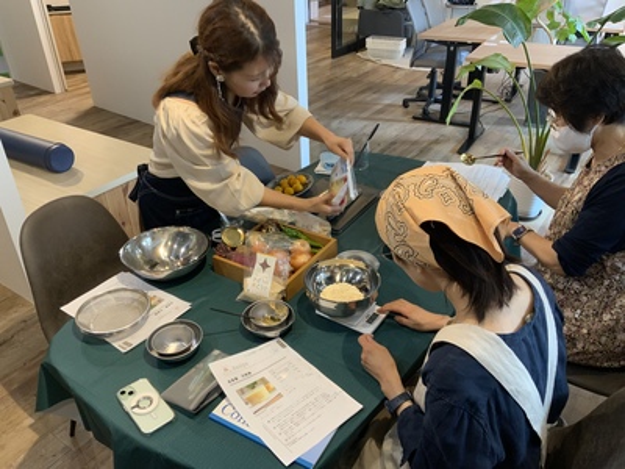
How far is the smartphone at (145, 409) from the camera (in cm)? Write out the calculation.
Edge pixels: (127, 384), (161, 428)
True size across the view ≈ 11.8 cm
Size in pixels = √((161 - 127)² + (428 - 384)²) = 56 px
Focal length ≈ 520 px
Depth = focal length · true size / size in pixels = 520 · 11.8 / 56 = 109.6 cm
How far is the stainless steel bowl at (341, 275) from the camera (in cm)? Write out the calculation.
Edge pixels: (304, 286), (380, 286)
True size across the view ≈ 19.8 cm
Size in pixels = 380 - 304 = 76 px
Depth = focal length · true size / size in pixels = 520 · 19.8 / 76 = 135.5 cm
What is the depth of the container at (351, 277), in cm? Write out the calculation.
Edge pixels: (304, 285), (380, 285)
True size across the view ≈ 19.8 cm
Size in pixels = 380 - 304 = 76 px
Depth = focal length · true size / size in pixels = 520 · 19.8 / 76 = 135.5 cm
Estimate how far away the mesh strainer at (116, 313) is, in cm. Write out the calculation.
Edge pixels: (75, 325), (149, 300)
True size across the view ≈ 20.5 cm
Size in pixels = √((149 - 75)² + (325 - 300)²) = 78 px
Depth = focal length · true size / size in pixels = 520 · 20.5 / 78 = 136.7 cm
